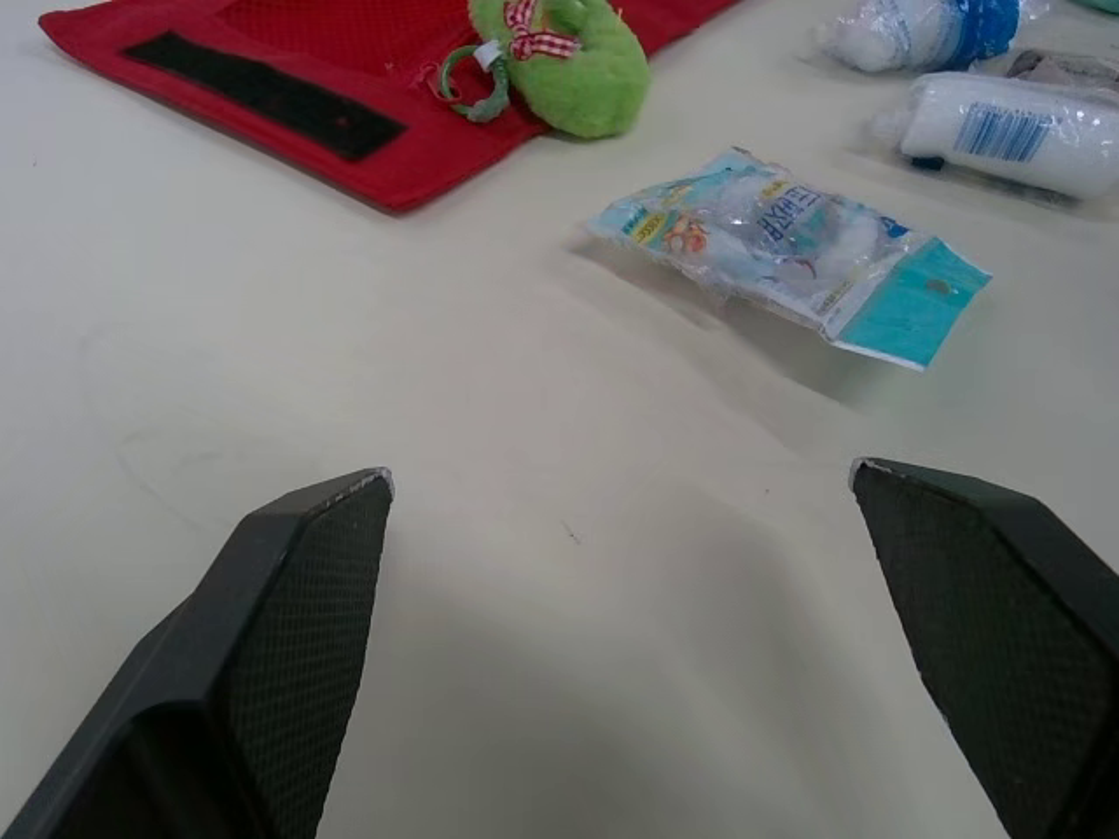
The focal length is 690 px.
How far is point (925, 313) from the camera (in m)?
0.151
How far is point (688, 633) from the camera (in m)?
0.112
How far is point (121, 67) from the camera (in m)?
0.218
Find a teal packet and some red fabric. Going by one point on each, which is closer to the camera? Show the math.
Teal packet: at (880, 287), depth ≈ 15.8 cm
Red fabric: at (362, 51), depth ≈ 24.6 cm
Depths: 15.8 < 24.6
Answer: teal packet
